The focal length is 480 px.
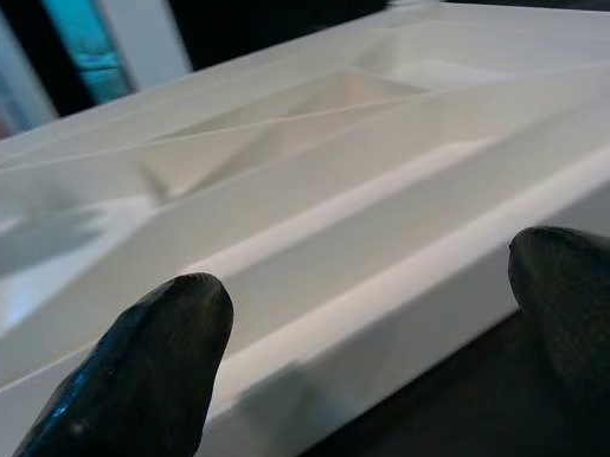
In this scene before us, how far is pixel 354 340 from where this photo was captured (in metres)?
0.13

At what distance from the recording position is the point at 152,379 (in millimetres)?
72

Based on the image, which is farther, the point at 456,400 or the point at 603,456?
the point at 456,400

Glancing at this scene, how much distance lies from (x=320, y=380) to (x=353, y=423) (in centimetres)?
2.0

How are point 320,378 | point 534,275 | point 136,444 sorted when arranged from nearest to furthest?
point 136,444 < point 534,275 < point 320,378

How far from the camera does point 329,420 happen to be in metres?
0.14

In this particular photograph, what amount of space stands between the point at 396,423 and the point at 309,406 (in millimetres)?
27

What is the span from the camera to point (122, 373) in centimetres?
6.8

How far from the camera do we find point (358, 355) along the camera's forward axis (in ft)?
0.44

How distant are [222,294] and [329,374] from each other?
0.05 meters

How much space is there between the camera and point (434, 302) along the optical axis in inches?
5.58

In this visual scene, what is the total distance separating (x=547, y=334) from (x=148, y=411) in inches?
2.77

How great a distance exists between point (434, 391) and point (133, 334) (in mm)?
102

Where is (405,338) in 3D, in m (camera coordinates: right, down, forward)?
(0.030, 0.032, 0.142)

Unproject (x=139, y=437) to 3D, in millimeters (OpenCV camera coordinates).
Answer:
(-23, 29, 67)

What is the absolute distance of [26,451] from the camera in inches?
2.38

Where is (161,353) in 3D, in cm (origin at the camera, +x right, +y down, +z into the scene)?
(-2.2, 1.9, 7.6)

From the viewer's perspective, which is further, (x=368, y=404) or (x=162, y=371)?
(x=368, y=404)

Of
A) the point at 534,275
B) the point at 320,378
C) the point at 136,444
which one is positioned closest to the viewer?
the point at 136,444

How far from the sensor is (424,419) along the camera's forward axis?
5.44 inches

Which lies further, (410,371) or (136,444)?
(410,371)

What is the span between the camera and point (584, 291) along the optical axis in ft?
0.25

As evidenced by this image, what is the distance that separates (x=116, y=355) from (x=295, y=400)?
0.07 m
